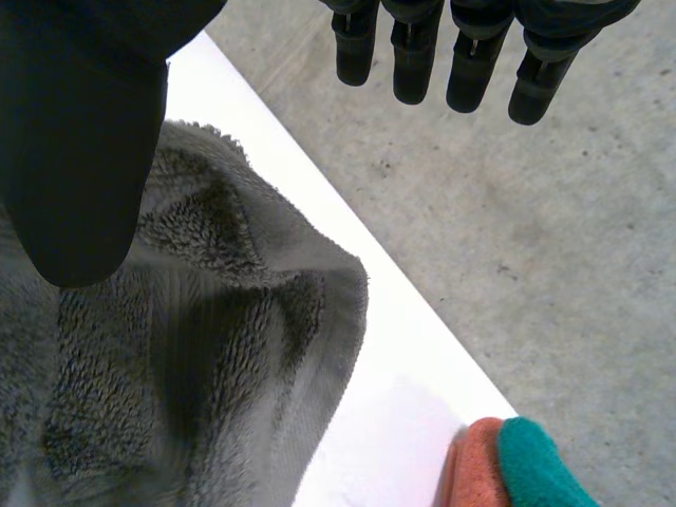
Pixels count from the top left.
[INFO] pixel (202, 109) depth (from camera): 41.6 centimetres
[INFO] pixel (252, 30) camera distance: 59.8 centimetres
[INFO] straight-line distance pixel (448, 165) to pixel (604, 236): 20.2 centimetres
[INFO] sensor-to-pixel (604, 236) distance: 48.8 centimetres
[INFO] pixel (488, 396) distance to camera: 50.8 centimetres
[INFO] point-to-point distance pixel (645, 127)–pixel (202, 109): 48.0 centimetres
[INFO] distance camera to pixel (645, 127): 45.7 centimetres
